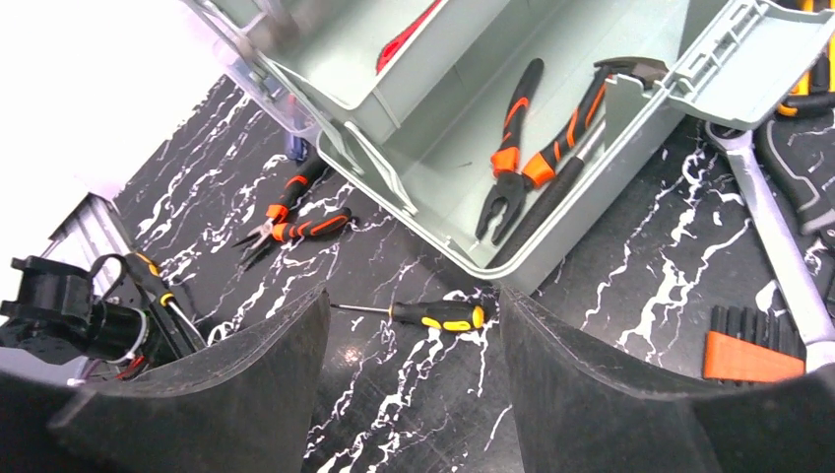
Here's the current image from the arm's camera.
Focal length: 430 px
- Is the shiny steel wrench positioned less than 20 cm from the arm's fingertips? Write 1 for yes and 0 for no.
- 0
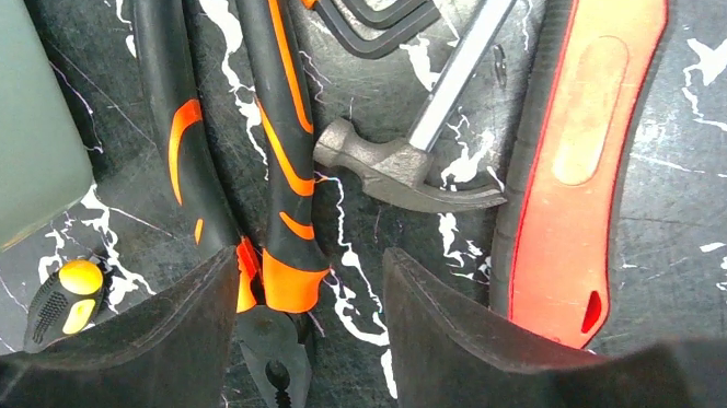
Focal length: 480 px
- Is the hammer positioned less than 2.2 cm from the arm's fingertips? Write 1 for yes and 0 for no.
- 0
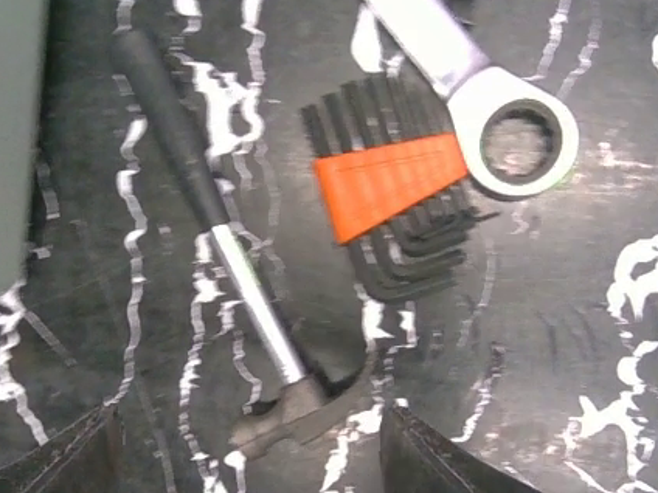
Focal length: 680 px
- Is the shiny steel wrench positioned less than 10 cm from the arm's fingertips? Write 1 for yes and 0 for no.
- 0
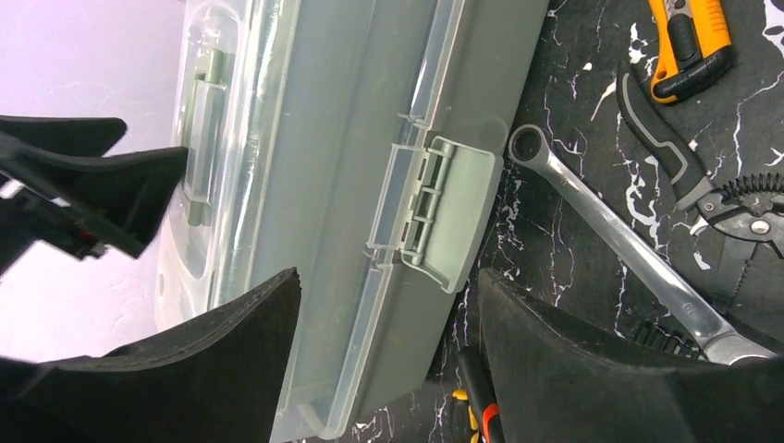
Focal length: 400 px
- Is the orange utility knife positioned less than 10 cm from the arm's fingertips? Write 1 for yes and 0 for no.
- 0
